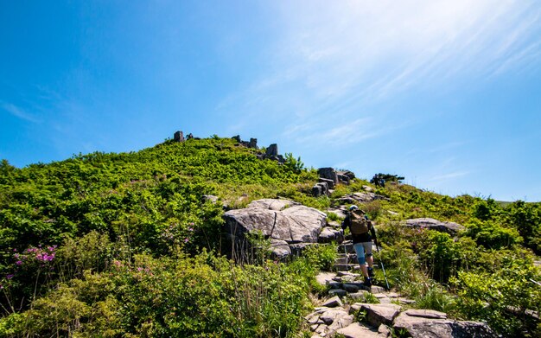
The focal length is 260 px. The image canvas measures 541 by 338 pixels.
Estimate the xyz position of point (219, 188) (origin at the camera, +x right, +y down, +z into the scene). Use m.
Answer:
(-3.17, 1.17, 16.06)

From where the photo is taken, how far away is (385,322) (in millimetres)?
4609

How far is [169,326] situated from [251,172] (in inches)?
726

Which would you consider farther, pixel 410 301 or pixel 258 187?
pixel 258 187

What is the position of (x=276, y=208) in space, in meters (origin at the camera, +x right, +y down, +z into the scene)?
(0.28, 1.74, 11.40)

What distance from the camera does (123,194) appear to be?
38.0 feet

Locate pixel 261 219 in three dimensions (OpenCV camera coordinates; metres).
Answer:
(-0.34, 1.86, 9.69)

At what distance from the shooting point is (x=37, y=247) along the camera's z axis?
764 centimetres

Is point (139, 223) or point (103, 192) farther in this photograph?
point (103, 192)

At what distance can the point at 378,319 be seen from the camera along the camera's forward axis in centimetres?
470

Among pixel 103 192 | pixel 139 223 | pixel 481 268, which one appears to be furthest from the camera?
pixel 103 192

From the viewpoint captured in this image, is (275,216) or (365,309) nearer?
(365,309)

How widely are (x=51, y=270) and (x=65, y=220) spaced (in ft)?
6.51

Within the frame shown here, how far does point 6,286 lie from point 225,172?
51.8 feet

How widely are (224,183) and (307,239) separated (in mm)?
10457

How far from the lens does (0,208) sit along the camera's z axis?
993cm

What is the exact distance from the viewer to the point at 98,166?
1992 centimetres

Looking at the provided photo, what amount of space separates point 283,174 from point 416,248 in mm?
14542

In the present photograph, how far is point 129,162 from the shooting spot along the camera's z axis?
75.9 feet

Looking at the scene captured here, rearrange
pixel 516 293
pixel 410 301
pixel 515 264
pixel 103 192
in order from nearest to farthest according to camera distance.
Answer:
1. pixel 516 293
2. pixel 515 264
3. pixel 410 301
4. pixel 103 192

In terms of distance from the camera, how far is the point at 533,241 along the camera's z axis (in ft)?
32.6

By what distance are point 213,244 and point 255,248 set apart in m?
1.82

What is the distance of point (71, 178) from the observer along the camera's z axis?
1497 cm
